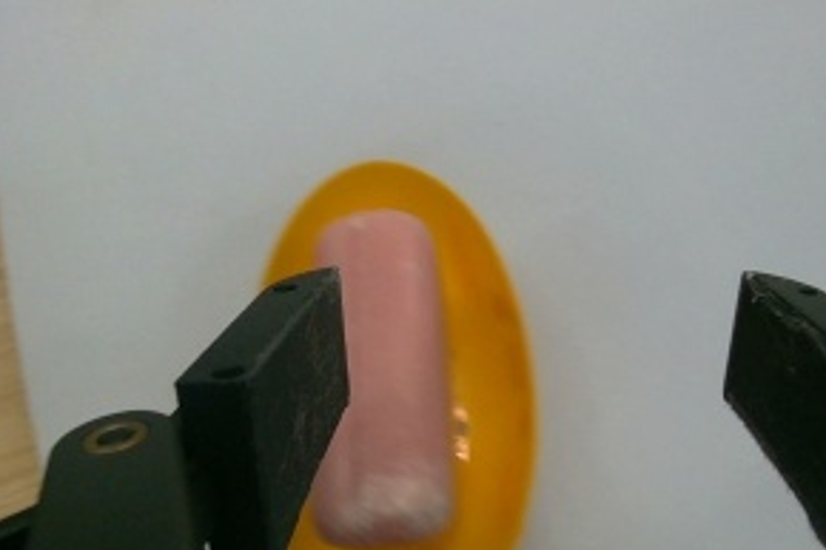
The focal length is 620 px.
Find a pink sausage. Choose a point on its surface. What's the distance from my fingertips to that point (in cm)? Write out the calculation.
Where the fingertips would meet: pixel (526, 301), depth ≈ 10.8 cm
Pink sausage: pixel (383, 483), depth ≈ 14.4 cm
Forward = object depth - fingertip depth = 14.4 - 10.8 = 3.6 cm
Right of the fingertips ≈ -3.2 cm
Down from the fingertips ≈ 4.1 cm
Total distance = √(forward² + right² + down²) = √(3.6² + (-3.2)² + 4.1²) = 6.3 cm
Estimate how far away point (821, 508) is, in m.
0.084
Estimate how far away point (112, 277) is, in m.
0.224
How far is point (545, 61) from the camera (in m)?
0.281
